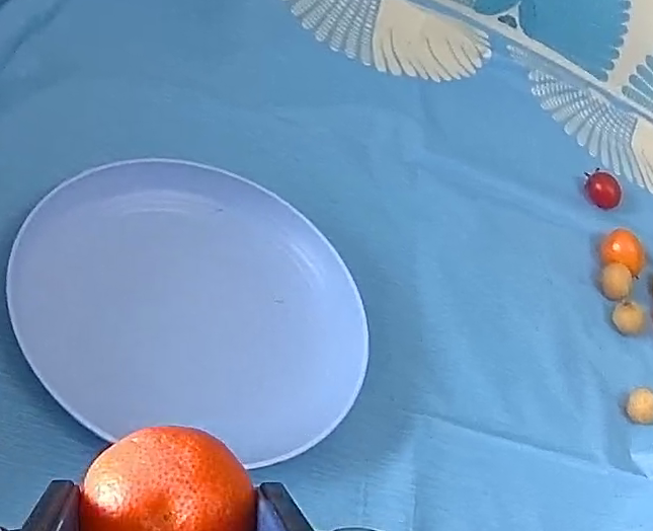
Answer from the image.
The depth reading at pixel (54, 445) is 0.33 meters.
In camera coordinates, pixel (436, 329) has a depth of 0.48 meters.
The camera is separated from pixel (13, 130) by 0.44 meters.
